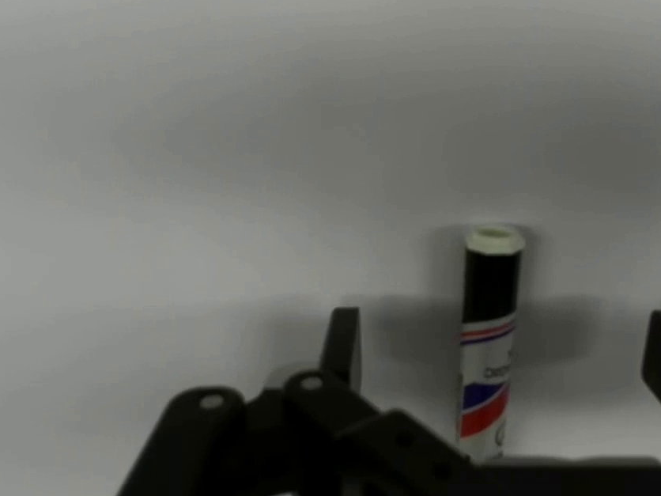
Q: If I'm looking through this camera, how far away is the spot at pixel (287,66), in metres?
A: 0.152 metres.
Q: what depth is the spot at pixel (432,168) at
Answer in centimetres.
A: 15.8 centimetres.
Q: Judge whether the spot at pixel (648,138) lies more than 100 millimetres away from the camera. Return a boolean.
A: True
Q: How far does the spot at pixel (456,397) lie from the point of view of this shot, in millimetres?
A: 172 millimetres.
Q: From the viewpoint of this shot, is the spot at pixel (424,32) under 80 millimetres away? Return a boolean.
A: False
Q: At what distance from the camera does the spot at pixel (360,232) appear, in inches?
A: 6.5 inches.
